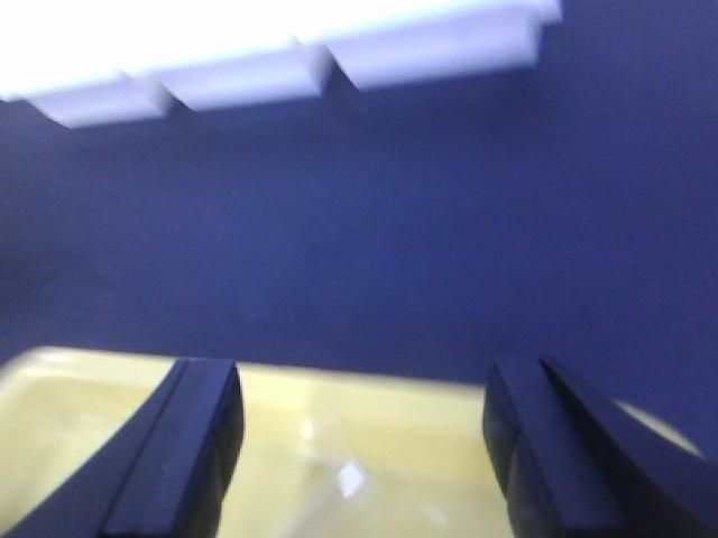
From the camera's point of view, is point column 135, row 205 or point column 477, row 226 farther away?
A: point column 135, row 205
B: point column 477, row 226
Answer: A
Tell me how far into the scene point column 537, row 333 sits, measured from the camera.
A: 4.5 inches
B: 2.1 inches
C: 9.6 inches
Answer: C
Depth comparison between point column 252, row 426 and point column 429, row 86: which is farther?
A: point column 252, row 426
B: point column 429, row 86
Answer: B
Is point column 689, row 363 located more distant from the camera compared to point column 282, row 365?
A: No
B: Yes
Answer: A
